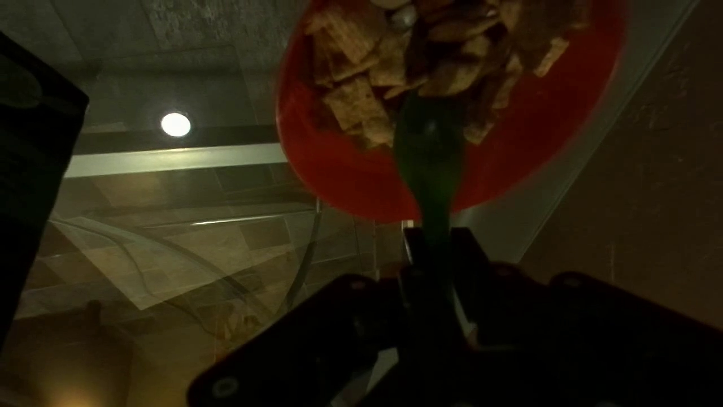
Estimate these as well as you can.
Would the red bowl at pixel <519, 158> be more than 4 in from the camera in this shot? yep
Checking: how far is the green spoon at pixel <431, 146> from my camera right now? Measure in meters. approx. 0.166 m
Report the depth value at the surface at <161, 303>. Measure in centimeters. approx. 167.8 cm
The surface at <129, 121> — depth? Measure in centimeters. approx. 106.6 cm
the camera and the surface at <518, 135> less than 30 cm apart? yep
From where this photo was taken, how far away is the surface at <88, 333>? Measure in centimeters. approx. 168.9 cm
